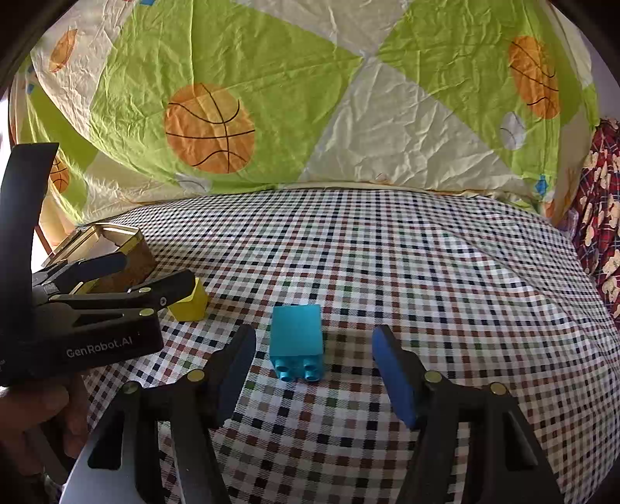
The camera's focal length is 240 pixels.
Query: quick one: does the checked cloth @ (479, 287) move right or left to get to the yellow cube @ (190, 308)? Answer in JSON.
Result: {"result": "left"}
Query: Horizontally in the photo, is the path from the checked cloth @ (479, 287) to the blue brick @ (295, 340) to the right or to the left? Answer in JSON.
Result: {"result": "left"}
